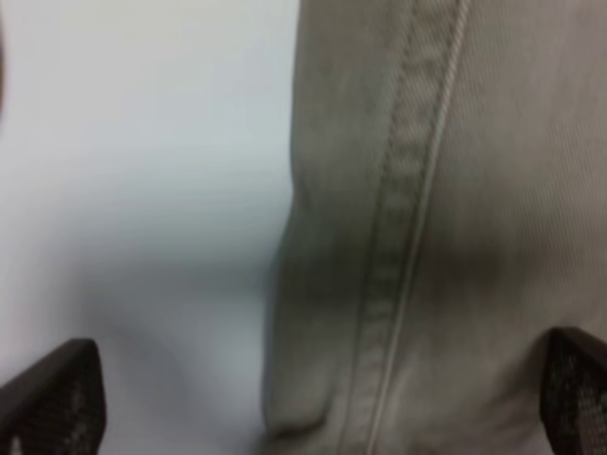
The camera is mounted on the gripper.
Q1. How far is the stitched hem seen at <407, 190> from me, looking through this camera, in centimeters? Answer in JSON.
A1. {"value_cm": 12.5}

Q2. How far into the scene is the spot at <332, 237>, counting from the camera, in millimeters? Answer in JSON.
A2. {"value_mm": 130}

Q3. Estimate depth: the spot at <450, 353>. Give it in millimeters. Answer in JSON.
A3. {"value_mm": 142}

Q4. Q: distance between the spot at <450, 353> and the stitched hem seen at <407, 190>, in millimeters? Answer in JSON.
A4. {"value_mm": 45}

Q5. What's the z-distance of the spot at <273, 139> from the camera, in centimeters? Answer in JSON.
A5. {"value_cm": 12.3}

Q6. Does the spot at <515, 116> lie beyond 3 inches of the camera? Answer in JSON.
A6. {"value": true}

